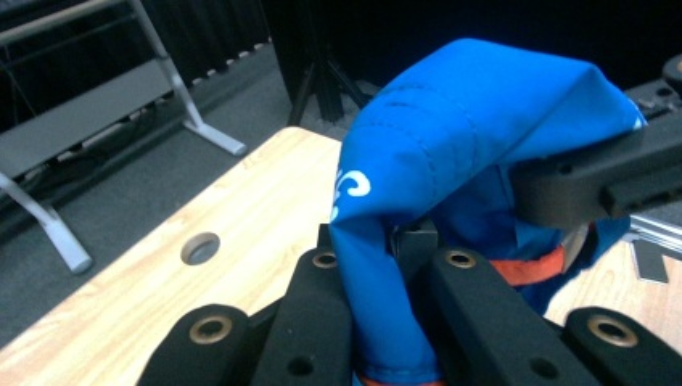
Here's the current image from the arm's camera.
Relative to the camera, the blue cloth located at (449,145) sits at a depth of 7 centimeters.
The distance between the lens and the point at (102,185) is 160 centimeters.
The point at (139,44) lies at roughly 174 centimeters from the camera.
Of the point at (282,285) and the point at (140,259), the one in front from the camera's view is the point at (282,285).
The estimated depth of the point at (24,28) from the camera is 83 centimeters.
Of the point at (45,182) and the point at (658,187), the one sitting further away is the point at (45,182).
